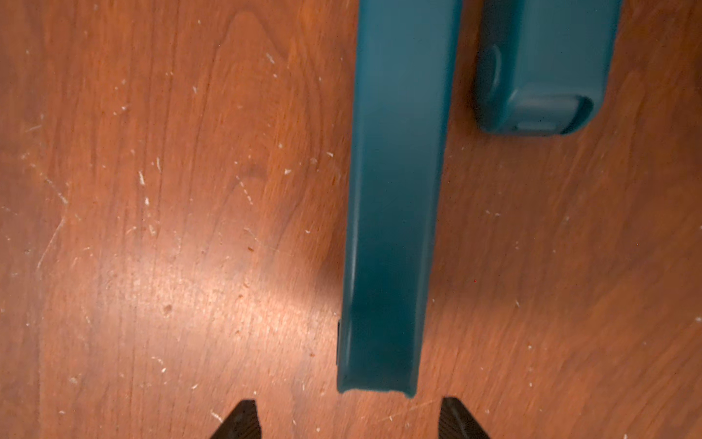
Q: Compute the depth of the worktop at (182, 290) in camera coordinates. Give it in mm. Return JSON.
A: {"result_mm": 137}
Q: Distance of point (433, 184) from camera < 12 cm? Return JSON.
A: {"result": true}
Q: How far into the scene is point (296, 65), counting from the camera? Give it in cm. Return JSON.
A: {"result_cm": 12}
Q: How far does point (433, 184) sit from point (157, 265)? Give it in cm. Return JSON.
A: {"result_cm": 11}
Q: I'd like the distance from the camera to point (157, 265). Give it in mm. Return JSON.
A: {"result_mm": 135}
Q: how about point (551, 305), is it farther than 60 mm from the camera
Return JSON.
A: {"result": true}
